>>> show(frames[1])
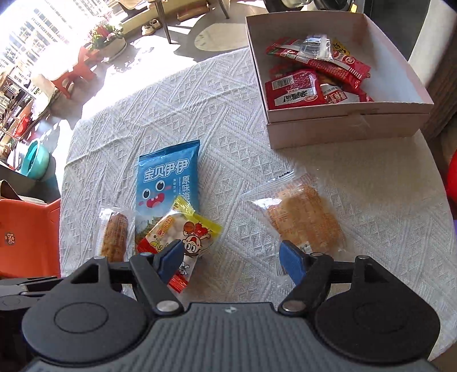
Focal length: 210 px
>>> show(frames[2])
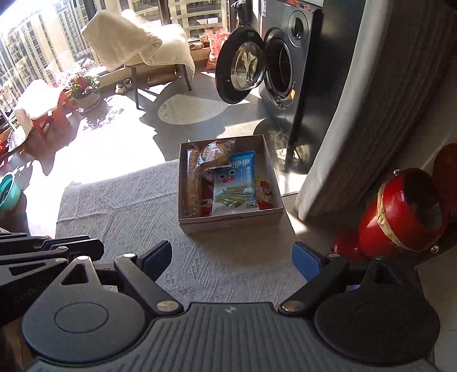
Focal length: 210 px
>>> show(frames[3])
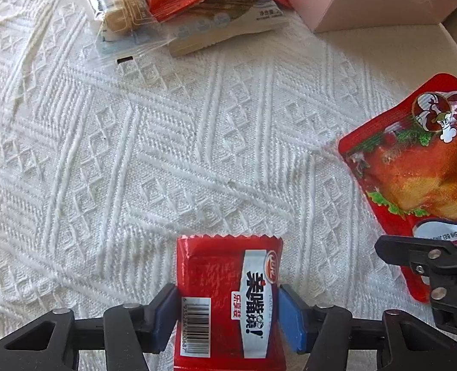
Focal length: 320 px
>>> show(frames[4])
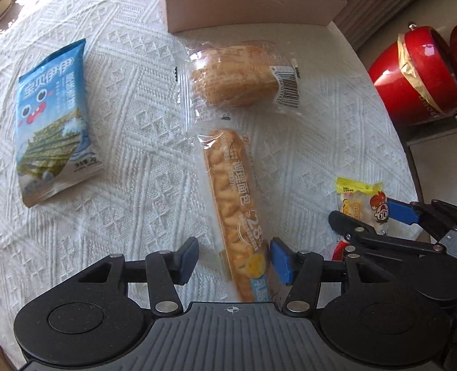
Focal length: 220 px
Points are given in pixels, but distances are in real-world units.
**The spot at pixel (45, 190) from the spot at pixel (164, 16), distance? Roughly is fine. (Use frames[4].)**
~19 cm

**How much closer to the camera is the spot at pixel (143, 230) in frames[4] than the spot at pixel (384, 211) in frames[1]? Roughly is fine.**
3 cm

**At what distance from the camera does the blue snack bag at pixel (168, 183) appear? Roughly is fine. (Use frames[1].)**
~24 cm

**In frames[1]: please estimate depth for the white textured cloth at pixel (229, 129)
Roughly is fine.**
~26 cm

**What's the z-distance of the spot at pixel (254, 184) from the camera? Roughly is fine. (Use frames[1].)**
~23 cm

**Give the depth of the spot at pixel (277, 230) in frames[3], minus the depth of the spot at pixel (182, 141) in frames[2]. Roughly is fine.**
-112 cm

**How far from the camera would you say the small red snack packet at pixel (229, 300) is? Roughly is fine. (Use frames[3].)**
~14 cm

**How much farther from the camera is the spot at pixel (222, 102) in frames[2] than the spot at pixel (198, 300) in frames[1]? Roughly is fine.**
130 cm

